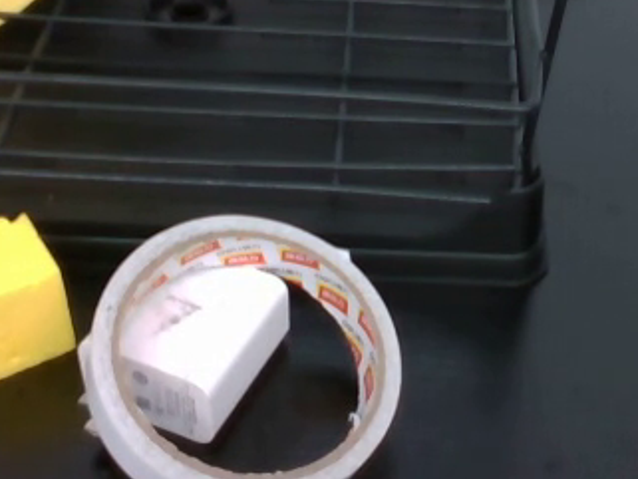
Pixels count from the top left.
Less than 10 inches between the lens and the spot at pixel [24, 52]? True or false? False
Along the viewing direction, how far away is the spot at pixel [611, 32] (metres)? 0.564 metres
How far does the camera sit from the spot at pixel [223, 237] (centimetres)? 39.3 centimetres
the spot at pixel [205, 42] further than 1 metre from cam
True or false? False
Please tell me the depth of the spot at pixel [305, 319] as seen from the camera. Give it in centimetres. 42.1 centimetres
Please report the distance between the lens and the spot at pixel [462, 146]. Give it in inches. 19.3 inches
